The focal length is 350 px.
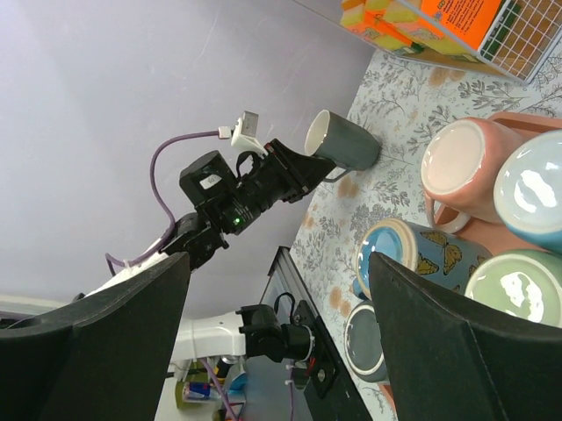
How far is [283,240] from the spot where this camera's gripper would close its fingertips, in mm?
765

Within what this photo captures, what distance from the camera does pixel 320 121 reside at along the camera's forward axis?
604mm

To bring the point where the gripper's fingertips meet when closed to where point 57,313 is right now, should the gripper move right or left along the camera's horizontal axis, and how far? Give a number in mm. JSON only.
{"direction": "left", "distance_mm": 52}

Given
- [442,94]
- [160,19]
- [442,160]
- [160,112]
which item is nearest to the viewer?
[442,160]

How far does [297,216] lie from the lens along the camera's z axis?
88.3 centimetres

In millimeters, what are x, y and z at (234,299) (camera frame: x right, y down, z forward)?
(-132, 237, 959)

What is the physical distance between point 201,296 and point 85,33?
64.7cm

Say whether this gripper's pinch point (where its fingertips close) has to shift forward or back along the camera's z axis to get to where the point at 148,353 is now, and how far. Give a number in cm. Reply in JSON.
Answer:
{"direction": "back", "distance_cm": 4.6}

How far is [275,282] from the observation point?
2.965 ft

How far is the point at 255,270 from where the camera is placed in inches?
36.91

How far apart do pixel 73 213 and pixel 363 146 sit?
0.642m

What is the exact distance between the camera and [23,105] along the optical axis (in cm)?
66.3

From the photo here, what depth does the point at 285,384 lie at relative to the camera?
71.5 centimetres

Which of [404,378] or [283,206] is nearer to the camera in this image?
[404,378]

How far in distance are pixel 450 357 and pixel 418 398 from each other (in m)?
0.026

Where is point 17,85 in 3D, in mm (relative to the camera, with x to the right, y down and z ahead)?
(-502, -245, 648)

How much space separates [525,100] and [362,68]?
1.500 ft

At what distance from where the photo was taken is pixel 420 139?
519 millimetres

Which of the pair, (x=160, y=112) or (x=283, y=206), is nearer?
(x=160, y=112)

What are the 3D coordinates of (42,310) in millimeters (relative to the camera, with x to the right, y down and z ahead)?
(-565, 227, 807)

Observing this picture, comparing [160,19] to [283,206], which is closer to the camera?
[160,19]

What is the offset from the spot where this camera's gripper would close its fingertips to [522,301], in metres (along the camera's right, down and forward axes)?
(0.162, 0.039, 0.078)

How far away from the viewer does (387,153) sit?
589 millimetres

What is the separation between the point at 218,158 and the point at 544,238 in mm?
372

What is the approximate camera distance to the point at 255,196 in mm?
509

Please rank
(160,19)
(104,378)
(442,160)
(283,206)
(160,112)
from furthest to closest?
(283,206) → (160,112) → (160,19) → (442,160) → (104,378)

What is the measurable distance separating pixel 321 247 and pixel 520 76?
1.479 ft
